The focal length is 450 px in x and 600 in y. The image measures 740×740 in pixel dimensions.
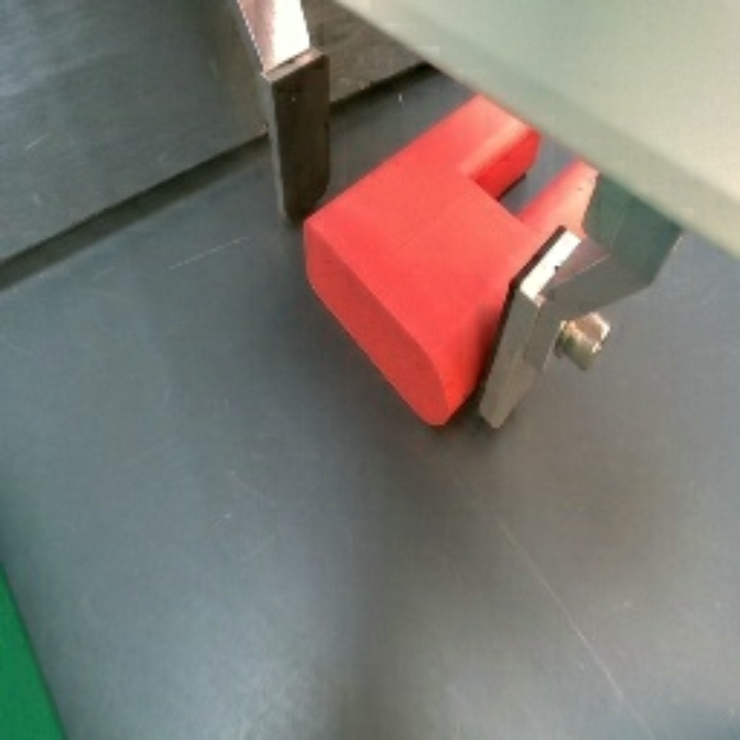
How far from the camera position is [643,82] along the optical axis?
5.7 cm

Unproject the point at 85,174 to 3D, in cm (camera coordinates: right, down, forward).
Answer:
(-9.7, -5.2, 15.7)

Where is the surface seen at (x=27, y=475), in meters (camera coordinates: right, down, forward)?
(-0.094, 0.021, 0.125)

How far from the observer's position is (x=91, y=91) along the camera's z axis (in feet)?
0.51

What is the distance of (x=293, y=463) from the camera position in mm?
129

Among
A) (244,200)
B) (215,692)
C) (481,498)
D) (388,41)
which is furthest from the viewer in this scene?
(388,41)

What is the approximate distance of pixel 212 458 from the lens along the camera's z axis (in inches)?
5.10

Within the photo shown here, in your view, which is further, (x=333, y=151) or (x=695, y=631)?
(x=333, y=151)

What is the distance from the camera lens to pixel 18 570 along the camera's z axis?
0.11 metres

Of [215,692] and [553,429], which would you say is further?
[553,429]

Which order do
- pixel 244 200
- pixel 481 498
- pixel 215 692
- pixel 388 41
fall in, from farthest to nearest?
pixel 388 41 → pixel 244 200 → pixel 481 498 → pixel 215 692

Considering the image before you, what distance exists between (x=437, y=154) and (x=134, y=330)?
4.37 inches

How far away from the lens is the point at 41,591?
0.11 m

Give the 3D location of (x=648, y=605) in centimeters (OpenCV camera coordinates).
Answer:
(7.3, 4.5, 11.4)

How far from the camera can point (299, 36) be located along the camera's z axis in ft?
0.48

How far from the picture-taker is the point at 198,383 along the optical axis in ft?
0.46

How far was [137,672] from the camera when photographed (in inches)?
4.14

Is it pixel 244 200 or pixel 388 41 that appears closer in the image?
pixel 244 200

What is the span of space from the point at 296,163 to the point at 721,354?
15.4 cm

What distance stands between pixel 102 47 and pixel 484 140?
5.32 inches

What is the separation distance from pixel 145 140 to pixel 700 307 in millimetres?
205

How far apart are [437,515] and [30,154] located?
0.16 metres

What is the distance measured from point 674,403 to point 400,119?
13.8cm
